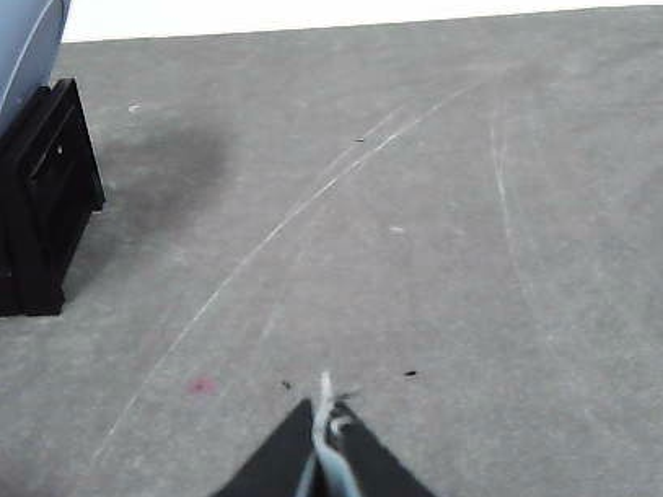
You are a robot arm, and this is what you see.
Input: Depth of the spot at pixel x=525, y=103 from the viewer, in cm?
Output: That's 56.8 cm.
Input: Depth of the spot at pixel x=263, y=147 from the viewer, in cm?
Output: The camera is 51.7 cm from the spot at pixel x=263, y=147.
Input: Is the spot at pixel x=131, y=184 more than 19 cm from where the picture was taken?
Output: Yes.
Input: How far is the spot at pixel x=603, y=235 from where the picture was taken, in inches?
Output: 15.9 in or so.
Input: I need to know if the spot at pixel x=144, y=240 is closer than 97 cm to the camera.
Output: Yes.
